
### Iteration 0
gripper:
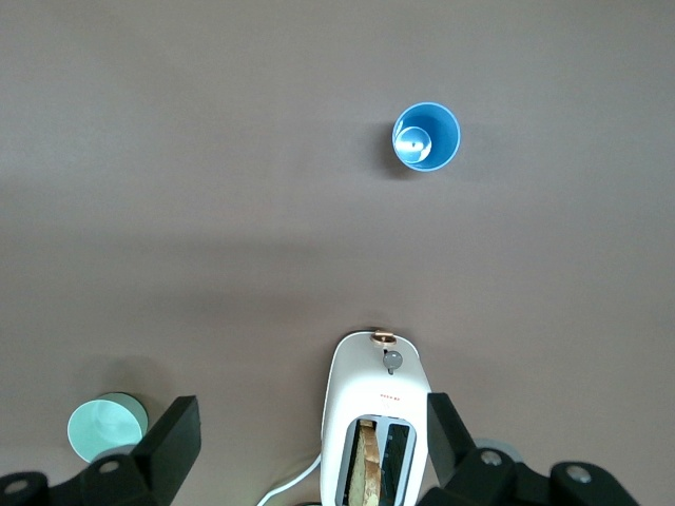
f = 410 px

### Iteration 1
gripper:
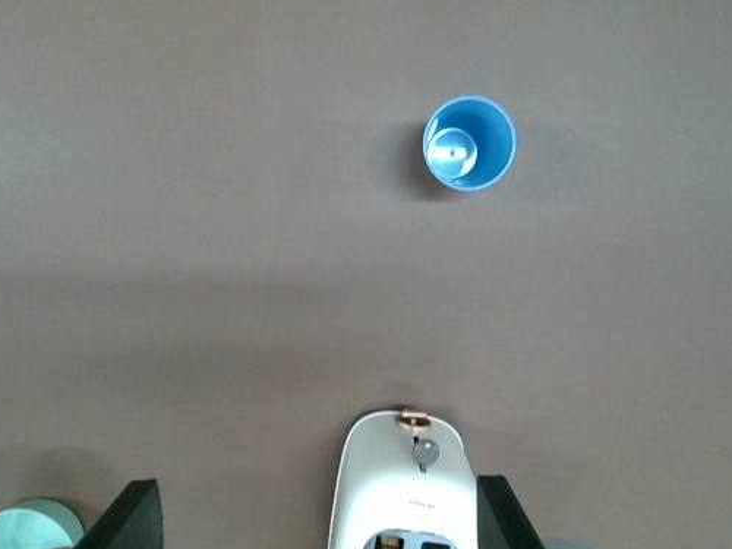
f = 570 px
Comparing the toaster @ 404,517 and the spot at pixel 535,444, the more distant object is the spot at pixel 535,444.
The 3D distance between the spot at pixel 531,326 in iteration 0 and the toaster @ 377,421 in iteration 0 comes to 30cm.
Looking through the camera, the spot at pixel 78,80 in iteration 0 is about 60cm away.
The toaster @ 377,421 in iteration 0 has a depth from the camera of 52cm.
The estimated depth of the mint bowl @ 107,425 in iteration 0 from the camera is 68cm.
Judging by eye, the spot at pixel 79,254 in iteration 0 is 64cm from the camera.
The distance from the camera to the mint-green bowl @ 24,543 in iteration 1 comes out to 66cm.
